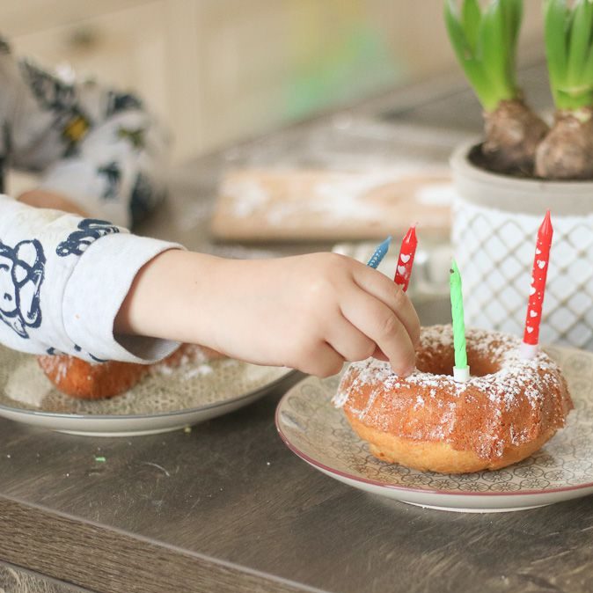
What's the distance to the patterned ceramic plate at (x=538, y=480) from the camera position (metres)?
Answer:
The camera is 0.763 m from the patterned ceramic plate at (x=538, y=480).
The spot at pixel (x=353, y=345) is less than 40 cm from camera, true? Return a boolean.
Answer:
False
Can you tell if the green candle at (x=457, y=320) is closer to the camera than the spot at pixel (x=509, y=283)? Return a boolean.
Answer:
True
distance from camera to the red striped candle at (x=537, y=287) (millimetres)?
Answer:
It's about 784 mm away.
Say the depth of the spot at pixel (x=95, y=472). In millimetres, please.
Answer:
Estimated at 792 mm.
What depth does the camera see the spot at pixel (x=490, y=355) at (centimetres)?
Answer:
I'd estimate 80.7 cm.
